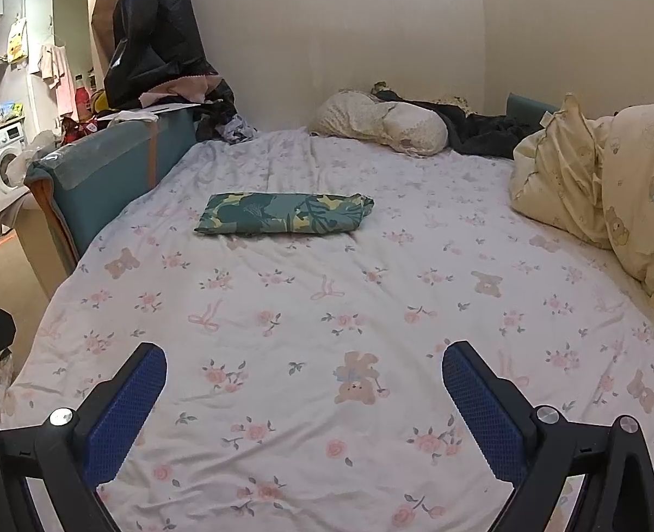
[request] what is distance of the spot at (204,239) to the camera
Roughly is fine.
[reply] It's roughly 58 centimeters from the lens.
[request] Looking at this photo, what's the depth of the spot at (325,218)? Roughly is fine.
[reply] I'd estimate 59 centimeters.
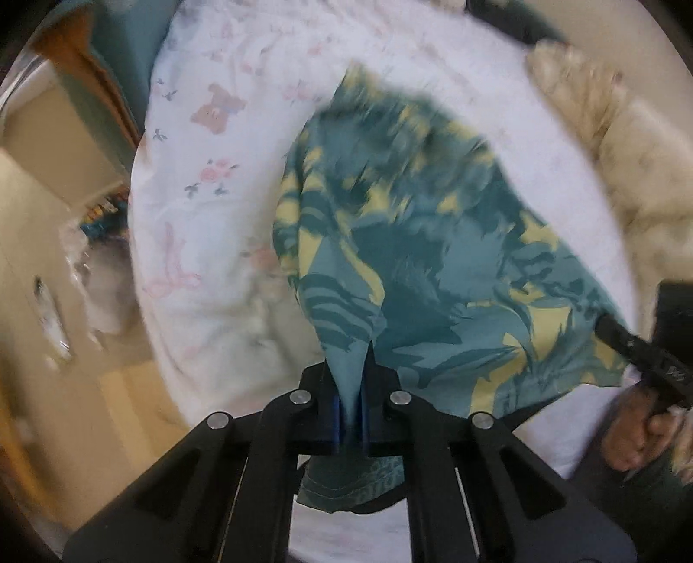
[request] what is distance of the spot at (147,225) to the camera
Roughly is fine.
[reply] It's roughly 17 centimeters from the lens.
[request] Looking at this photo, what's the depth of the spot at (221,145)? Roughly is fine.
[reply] I'd estimate 21 centimeters.
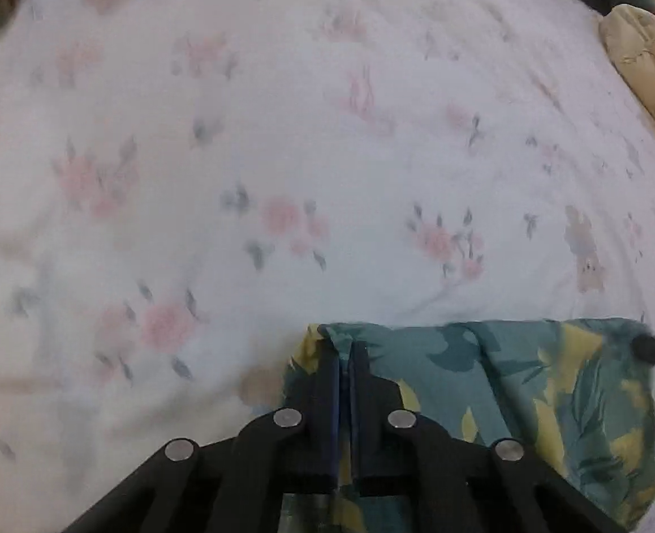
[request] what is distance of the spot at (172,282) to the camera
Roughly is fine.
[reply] It's roughly 15 centimeters from the lens.
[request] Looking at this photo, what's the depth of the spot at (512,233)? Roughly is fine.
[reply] I'd estimate 21 centimeters.
